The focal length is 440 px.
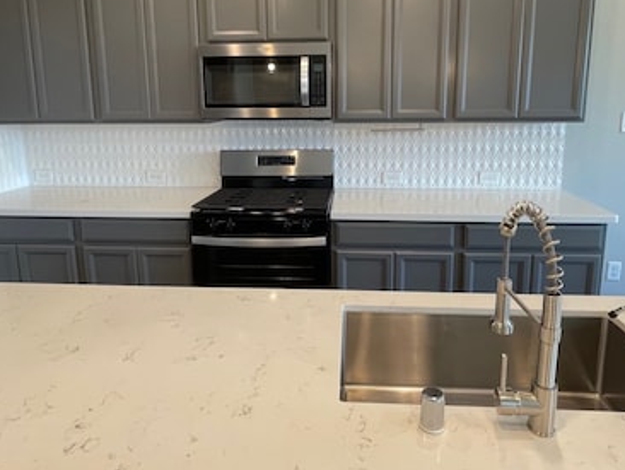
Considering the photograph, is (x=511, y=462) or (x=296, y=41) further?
(x=296, y=41)

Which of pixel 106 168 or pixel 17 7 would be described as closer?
pixel 17 7

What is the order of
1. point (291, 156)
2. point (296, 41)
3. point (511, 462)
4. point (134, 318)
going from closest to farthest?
point (511, 462) → point (134, 318) → point (296, 41) → point (291, 156)

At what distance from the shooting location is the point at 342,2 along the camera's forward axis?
2.26 m

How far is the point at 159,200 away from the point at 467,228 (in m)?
1.76

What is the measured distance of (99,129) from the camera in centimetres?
291

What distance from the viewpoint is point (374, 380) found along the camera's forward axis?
129 cm

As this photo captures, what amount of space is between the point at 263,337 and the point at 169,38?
6.67 ft

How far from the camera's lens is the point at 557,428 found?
0.83 meters

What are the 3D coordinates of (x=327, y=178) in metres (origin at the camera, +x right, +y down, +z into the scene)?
(0.10, -0.39, 2.83)

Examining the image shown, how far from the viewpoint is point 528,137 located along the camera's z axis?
2644 millimetres

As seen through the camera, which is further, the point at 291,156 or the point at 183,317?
the point at 291,156

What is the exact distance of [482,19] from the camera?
2227 millimetres

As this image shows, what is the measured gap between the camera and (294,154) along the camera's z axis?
2.82 m

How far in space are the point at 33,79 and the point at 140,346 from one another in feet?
7.50

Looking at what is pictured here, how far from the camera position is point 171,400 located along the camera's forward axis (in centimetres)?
91

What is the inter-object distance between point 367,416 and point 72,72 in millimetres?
2628

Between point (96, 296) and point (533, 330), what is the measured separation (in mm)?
1255

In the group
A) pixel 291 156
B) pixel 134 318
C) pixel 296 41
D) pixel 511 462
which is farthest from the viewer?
pixel 291 156

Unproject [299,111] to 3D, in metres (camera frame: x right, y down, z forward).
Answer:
(-0.07, -0.71, 2.41)

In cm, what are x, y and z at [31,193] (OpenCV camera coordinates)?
(-180, -29, 285)

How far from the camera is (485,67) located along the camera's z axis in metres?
2.31

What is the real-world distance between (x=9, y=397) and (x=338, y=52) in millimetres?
2105
